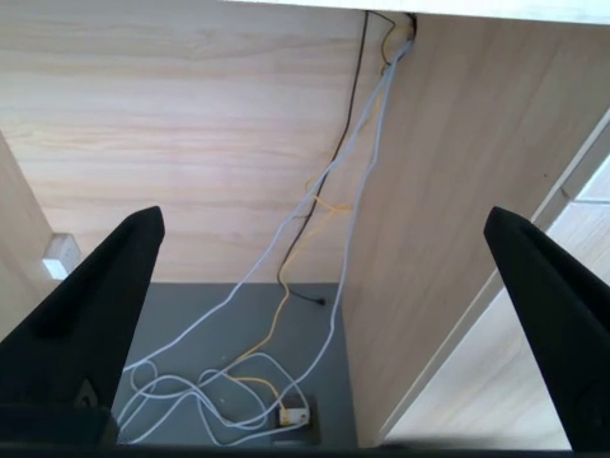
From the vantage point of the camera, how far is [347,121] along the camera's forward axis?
32.30 inches

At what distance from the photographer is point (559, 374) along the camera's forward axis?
0.098 metres

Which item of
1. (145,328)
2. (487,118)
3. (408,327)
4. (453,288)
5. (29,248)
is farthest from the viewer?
(145,328)

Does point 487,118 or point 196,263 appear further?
point 196,263

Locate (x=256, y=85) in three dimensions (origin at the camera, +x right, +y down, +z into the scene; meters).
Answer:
(-0.086, -0.247, 0.766)

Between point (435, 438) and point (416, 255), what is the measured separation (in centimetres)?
35.1

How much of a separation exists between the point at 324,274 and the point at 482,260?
2.285 ft

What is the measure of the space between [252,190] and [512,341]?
595 millimetres

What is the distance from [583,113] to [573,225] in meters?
0.086

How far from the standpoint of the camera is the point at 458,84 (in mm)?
532

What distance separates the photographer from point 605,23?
0.790ft

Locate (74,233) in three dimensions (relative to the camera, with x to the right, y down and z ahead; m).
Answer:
(-0.538, 0.013, 1.005)

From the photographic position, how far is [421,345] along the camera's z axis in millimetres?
615

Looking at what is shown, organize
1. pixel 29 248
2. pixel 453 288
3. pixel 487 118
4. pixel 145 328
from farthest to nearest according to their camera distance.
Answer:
pixel 145 328 > pixel 29 248 > pixel 453 288 > pixel 487 118

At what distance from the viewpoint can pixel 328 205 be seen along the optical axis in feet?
3.160

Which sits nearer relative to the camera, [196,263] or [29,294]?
[29,294]

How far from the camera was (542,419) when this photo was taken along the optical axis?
69.8 centimetres

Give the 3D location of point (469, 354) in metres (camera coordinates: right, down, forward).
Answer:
(0.196, 0.151, 0.521)

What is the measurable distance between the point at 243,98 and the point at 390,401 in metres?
0.585

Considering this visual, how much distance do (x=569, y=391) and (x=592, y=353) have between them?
0.49 inches

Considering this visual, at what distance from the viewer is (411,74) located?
26.62 inches

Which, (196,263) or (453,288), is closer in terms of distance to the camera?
(453,288)

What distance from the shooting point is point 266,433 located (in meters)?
0.930
